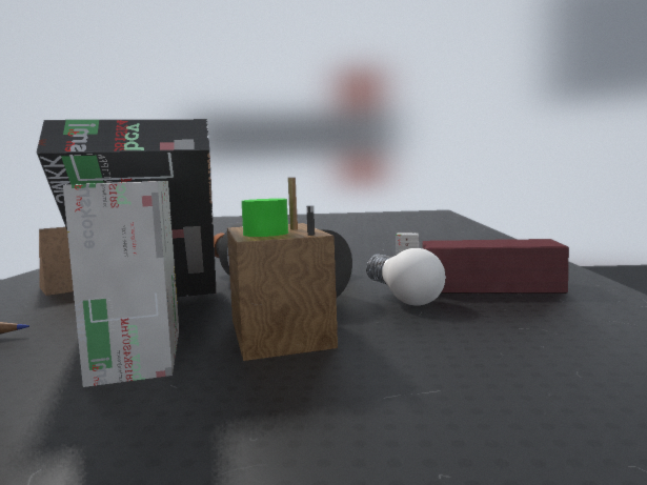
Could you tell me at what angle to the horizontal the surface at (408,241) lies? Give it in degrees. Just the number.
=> 90
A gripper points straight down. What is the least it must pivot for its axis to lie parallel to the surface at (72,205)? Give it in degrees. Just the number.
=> 0
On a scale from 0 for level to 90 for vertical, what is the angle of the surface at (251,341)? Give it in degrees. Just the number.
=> 90
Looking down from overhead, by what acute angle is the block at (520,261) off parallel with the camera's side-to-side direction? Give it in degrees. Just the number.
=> 9
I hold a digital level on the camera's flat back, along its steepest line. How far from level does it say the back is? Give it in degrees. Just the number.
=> 82
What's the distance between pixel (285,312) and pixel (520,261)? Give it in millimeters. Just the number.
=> 237
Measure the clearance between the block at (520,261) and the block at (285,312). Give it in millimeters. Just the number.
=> 116
